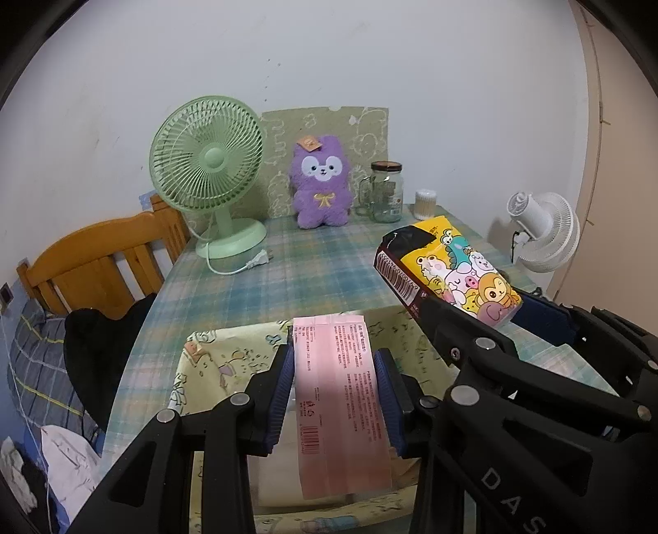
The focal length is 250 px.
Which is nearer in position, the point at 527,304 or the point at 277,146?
the point at 527,304

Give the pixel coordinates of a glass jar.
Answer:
[384,190]

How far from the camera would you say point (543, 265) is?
0.59 metres

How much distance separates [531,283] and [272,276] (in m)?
0.48

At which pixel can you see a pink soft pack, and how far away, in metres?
(339, 394), 0.106 metres

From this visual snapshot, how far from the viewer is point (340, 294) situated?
379 mm

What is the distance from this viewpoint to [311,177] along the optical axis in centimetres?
51.8

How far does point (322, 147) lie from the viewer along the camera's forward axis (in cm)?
52.3

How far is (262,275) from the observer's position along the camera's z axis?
0.43 metres

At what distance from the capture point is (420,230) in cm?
13.0

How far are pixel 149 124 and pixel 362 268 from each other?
24.87 inches

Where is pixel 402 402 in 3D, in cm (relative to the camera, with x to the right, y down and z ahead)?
(2.3, 3.7, 7.3)

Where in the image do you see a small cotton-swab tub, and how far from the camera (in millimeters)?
(425, 203), 565 millimeters

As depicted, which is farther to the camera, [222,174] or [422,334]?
[222,174]

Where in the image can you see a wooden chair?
(95,263)

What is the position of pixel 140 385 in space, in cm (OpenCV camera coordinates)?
(-25.3, 12.9, 24.5)

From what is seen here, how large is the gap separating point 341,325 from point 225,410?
0.08 meters

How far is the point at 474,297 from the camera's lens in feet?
0.35

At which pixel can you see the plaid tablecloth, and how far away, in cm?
(287, 279), 41.6 cm

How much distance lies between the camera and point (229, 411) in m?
0.07

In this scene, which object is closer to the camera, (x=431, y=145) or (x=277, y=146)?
(x=277, y=146)

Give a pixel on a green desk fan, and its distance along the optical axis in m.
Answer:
[209, 173], 0.352 m

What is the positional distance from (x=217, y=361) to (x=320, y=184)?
437 mm
